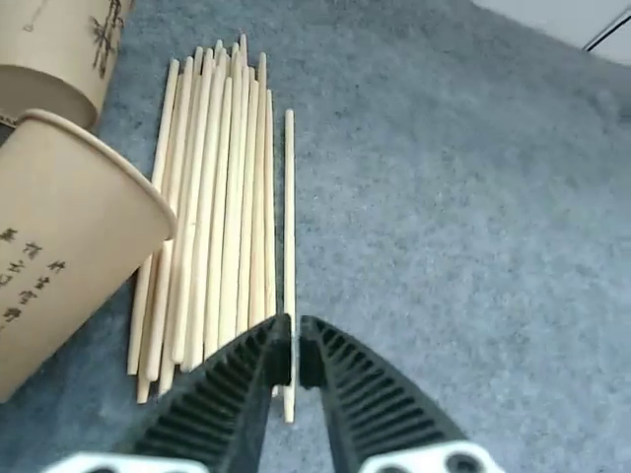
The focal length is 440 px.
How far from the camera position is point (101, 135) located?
0.798 ft

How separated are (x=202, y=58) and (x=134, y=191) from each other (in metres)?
0.148

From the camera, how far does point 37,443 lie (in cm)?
18.2

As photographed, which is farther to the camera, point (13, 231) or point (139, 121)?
point (139, 121)

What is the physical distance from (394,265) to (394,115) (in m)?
0.121

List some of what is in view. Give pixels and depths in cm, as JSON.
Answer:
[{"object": "cup", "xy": [59, 247], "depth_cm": 16.3}, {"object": "outermost chopstick", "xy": [288, 197], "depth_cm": 26.3}]

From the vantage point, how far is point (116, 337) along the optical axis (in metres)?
0.208

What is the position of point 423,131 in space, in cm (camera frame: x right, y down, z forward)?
(7.3, -7.9, 33.3)

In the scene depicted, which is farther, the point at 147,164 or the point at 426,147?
the point at 426,147

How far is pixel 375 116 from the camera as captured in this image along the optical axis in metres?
0.322

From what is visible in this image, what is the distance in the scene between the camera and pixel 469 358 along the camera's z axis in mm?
268

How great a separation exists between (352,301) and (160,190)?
12.2cm

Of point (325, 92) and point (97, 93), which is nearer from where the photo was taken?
point (97, 93)

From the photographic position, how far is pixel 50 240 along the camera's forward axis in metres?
0.160

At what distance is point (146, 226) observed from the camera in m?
0.184

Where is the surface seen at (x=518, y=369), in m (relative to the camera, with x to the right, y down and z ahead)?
(0.119, 0.082, 0.277)

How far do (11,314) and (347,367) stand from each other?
0.418 ft

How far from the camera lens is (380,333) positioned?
0.835 ft
